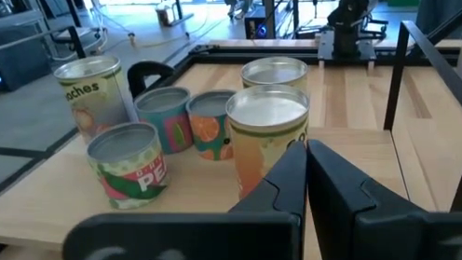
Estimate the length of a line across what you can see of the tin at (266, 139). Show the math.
Real size ≈ 5.7 cm
Opposite edges: (233, 144), (306, 133)
Size in pixels = √((306 − 233)² + (144 − 133)²) = 74 px
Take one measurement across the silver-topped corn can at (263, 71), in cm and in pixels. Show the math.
Real size ≈ 6.6 cm
Opposite edges: (241, 69), (305, 75)
Size in pixels = √((305 − 241)² + (75 − 69)²) = 64 px
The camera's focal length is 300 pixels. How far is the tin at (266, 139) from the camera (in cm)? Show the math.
Depth = focal length × real size / size in pixels = 300 × 5.7 / 74 = 23.1 cm
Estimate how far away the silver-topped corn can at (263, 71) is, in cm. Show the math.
Depth = focal length × real size / size in pixels = 300 × 6.6 / 64 = 30.9 cm
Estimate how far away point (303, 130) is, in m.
0.24
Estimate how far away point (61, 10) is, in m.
3.55
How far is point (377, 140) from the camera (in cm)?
35.7
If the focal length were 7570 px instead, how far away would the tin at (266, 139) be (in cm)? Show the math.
Depth = focal length × real size / size in pixels = 7570 × 5.7 / 74 = 583.1 cm
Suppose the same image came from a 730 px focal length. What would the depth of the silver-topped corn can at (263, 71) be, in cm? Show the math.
Depth = focal length × real size / size in pixels = 730 × 6.6 / 64 = 75.3 cm
